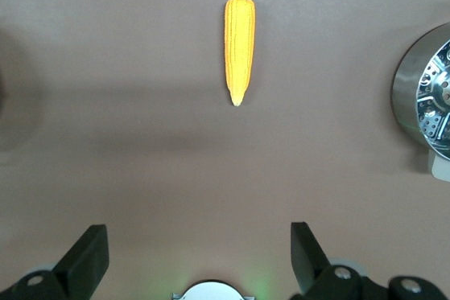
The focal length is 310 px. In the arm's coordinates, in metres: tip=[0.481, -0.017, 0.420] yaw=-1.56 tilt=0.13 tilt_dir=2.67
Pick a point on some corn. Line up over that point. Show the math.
Corn: pixel (239, 41)
Going straight down, the gripper lands at: (226, 93)
Offset right in the picture ≈ 0.023 m
Offset up in the picture ≈ 0.093 m
Picture right, in the arm's axes = (cos(yaw), sin(yaw)) = (cos(-1.56), sin(-1.56)) = (0.011, -1.000)
Picture up, in the arm's axes = (-sin(yaw), cos(yaw)) = (1.000, 0.011)
Move = offset right · picture right + offset up · picture up = 0.023 · (0.011, -1.000) + 0.093 · (1.000, 0.011) = (0.093, -0.022) m
New position = tip + move = (0.481, -0.017) + (0.093, -0.022) = (0.574, -0.039) m
Length of the move = √(0.093² + (-0.022)²) = 0.096 m
Lined up already (within 0.02 m)? 0.096 ≥ 0.02, so no
